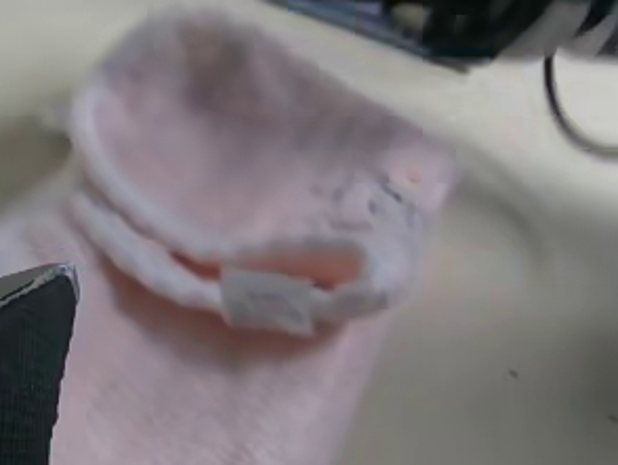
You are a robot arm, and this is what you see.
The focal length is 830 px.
<question>Next: the small loop tag at (270, 304) or pixel (211, 72), which is closer to the camera?</question>
<answer>I'd say the small loop tag at (270, 304).</answer>
<question>Pixel (3, 173) vs pixel (238, 453), which is nearer the lens?</question>
<answer>Pixel (238, 453) is nearer the lens.</answer>
<question>In this image, is pixel (141, 228) over 500 mm away from the camera? True or false?</question>
<answer>false</answer>
<question>Please report the distance between the lens and pixel (375, 419).</question>
<answer>The depth is 235 mm.</answer>
<question>Is it more than 100 mm from the camera to pixel (406, 327)? True or false?</question>
<answer>true</answer>
<question>What distance separates pixel (335, 114) from the camera?</question>
<answer>About 299 mm.</answer>
